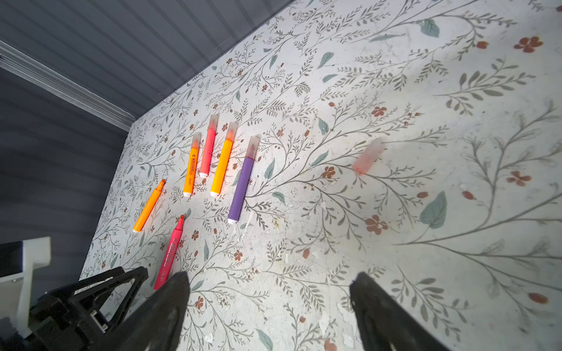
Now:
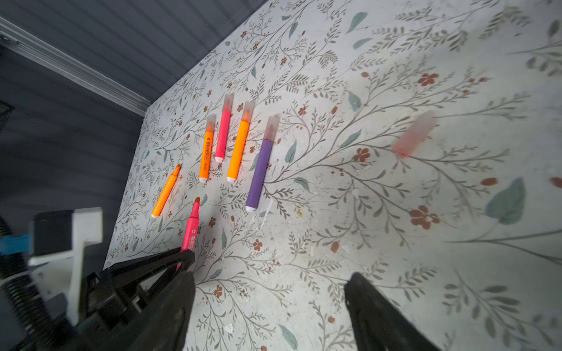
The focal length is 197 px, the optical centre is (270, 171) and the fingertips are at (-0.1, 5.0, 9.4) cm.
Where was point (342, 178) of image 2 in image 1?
[313, 192]
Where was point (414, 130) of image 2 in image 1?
[368, 152]
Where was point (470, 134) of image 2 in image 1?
[409, 156]
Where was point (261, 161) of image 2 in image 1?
[243, 176]
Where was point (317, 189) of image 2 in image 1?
[292, 202]
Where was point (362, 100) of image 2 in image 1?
[329, 126]
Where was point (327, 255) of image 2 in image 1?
[299, 261]
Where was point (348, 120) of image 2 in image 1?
[318, 142]
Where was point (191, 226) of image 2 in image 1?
[175, 240]
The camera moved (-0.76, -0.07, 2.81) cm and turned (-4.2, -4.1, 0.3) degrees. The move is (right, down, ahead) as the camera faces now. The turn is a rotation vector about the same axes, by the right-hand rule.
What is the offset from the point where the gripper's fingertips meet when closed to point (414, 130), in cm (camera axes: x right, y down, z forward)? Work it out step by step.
In image 1: (368, 152)
Lens distortion: small
Without the rotation = (368, 152) rotated by (4.2, 4.1, -0.3) degrees = (387, 136)
Disparity in x = 387 − 414 = -27 px
Pixels from centre = 387 − 270 = 117 px
Depth = (focal length × move right − pixels from centre × move ahead) ÷ disparity = (197 × (-0.76) − 117 × 2.81) ÷ (-27) = (-149.72 − 328.77) ÷ (-27) = -478.49 ÷ (-27) = 17.7 cm
Right of the camera ≈ 12.9 cm
Down from the camera ≈ -3.5 cm
From the fingertips = (right, down, depth) − fingertips = (12.9, -3.5, 17.7) − (-0.1, 5.0, 9.4) = (13.0, -8.5, 8.3) cm
Between the fingers? no
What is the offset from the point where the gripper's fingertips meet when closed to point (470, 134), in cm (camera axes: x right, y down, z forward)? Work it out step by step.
In image 1: (409, 156)
Lens distortion: small
Without the rotation = (409, 156) rotated by (4.2, 4.1, -0.3) degrees = (433, 139)
Disparity in x = 433 − 470 = -37 px
Pixels from centre = 433 − 270 = 163 px
Depth = (focal length × move right − pixels from centre × move ahead) ÷ disparity = (197 × (-0.76) − 163 × 2.81) ÷ (-37) = (-149.72 − 458.03) ÷ (-37) = -607.75 ÷ (-37) = 16.4 cm
Right of the camera ≈ 16.7 cm
Down from the camera ≈ -2.9 cm
From the fingertips = (right, down, depth) − fingertips = (16.7, -2.9, 16.4) − (-0.1, 5.0, 9.4) = (16.8, -7.9, 7.0) cm
Between the fingers? no
